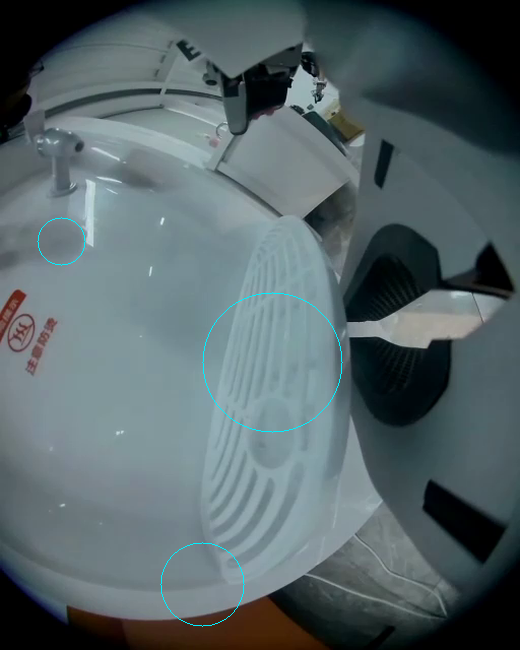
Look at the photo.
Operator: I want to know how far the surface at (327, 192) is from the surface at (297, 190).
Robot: about 0.168 m
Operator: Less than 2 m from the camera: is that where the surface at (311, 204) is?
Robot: yes
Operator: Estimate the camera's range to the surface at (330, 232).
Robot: about 0.826 m
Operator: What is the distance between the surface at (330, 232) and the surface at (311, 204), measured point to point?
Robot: about 0.210 m
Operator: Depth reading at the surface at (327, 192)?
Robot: about 0.636 m
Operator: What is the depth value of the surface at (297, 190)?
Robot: about 0.672 m
